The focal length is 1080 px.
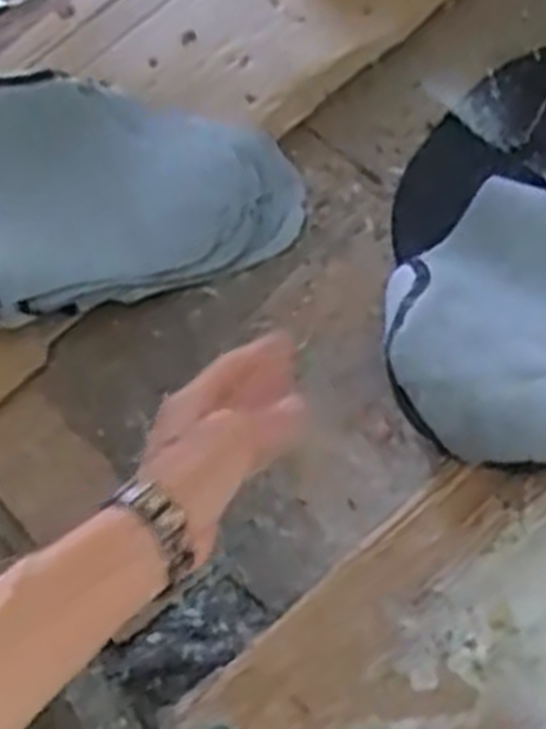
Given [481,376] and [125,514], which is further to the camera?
[481,376]

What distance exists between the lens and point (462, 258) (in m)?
0.794

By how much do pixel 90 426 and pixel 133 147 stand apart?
22.7 cm

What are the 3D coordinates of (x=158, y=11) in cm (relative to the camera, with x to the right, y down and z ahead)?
(-9.8, -30.8, 98.5)

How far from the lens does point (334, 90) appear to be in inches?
35.82

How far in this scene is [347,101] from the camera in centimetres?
90.7

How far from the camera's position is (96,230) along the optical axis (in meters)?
0.831

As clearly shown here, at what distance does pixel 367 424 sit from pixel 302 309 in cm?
10.8

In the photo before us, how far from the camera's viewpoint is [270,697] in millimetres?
675

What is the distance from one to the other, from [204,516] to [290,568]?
0.641ft

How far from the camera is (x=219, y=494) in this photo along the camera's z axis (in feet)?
1.836

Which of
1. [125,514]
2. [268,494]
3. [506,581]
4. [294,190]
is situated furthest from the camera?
[294,190]

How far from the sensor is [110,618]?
526 mm

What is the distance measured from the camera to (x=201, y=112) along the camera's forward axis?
901mm

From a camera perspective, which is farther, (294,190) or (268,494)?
(294,190)

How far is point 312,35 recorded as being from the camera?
933 mm

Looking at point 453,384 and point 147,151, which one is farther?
point 147,151

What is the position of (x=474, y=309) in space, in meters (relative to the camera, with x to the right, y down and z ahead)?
(0.141, -0.038, 0.751)

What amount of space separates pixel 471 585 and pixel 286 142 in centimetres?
39.3

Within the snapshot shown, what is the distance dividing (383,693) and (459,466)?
166 millimetres

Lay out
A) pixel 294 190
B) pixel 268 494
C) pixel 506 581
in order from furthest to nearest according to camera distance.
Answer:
pixel 294 190
pixel 268 494
pixel 506 581

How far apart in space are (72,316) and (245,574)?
0.243 m

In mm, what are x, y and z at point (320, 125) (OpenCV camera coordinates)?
(40, -194, 895)
